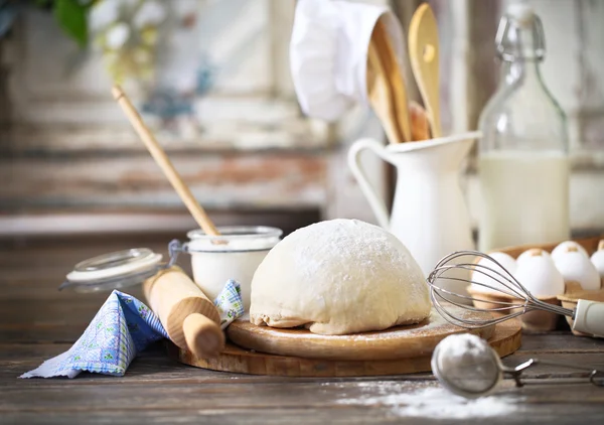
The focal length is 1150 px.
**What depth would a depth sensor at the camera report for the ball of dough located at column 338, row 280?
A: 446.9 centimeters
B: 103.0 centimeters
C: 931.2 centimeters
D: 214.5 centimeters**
B

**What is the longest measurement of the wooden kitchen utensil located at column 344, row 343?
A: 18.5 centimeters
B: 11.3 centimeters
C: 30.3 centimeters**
C

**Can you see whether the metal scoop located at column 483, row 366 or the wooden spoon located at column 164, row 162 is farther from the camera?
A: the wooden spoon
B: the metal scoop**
A

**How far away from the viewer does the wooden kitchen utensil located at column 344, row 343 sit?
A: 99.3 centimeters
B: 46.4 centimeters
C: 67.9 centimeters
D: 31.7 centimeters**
A

